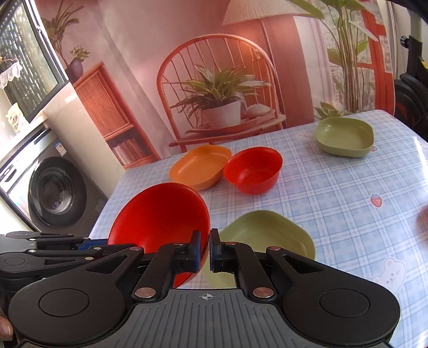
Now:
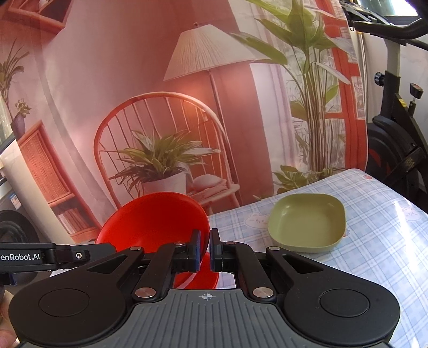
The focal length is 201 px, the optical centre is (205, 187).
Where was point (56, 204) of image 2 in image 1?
[112, 137]
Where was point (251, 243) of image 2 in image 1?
[302, 149]
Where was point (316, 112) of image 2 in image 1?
[349, 60]
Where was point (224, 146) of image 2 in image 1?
[274, 80]
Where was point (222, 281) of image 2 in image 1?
[282, 173]
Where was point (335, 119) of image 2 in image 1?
[365, 68]
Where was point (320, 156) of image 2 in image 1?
[354, 98]
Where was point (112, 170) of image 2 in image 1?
[174, 99]
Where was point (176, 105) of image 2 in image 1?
[233, 45]
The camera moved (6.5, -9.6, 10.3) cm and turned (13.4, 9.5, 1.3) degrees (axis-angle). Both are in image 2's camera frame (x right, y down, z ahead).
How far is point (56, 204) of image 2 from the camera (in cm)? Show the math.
Same point in image 1: (112, 137)
Lens distortion: too large to triangulate
Depth by eye ≈ 63.5 cm
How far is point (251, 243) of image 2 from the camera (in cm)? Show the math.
Same point in image 1: (302, 149)
Lens distortion: too large to triangulate
Depth by eye ≈ 36.9 cm
